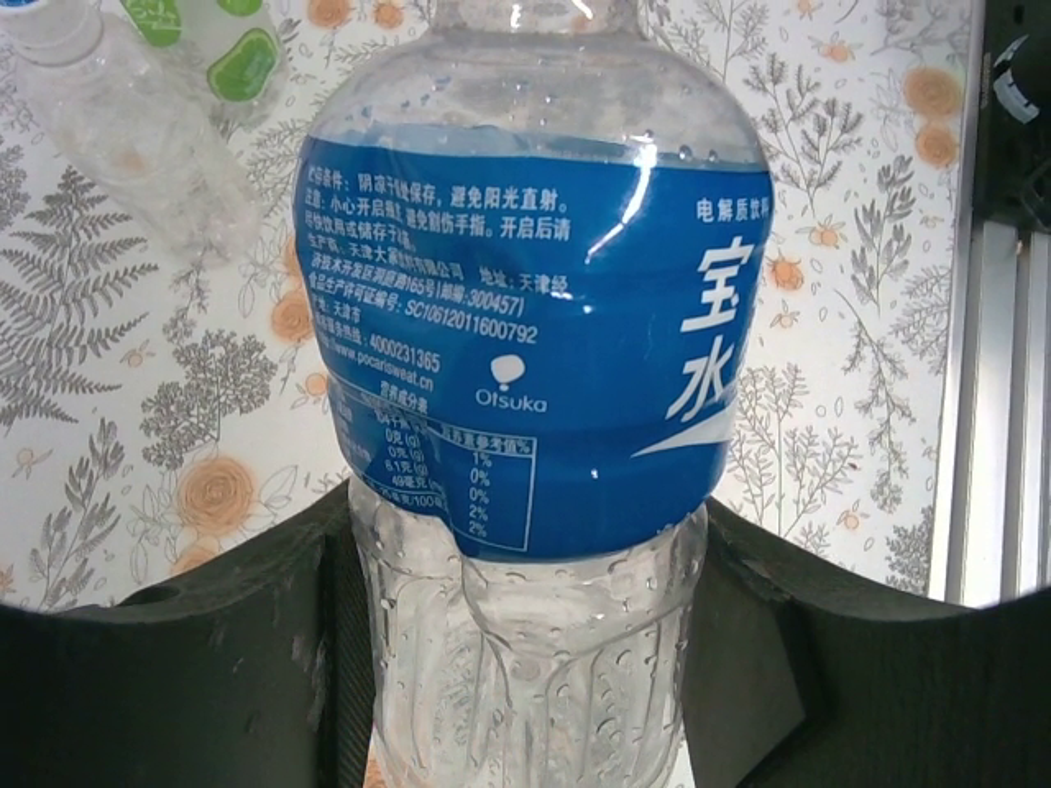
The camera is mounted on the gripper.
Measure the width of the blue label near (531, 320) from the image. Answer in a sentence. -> The span of the blue label near (531, 320) from edge to edge is 2.0 inches.
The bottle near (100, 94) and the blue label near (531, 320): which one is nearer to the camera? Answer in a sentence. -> Between the bottle near (100, 94) and the blue label near (531, 320), the one closer to the camera is the blue label.
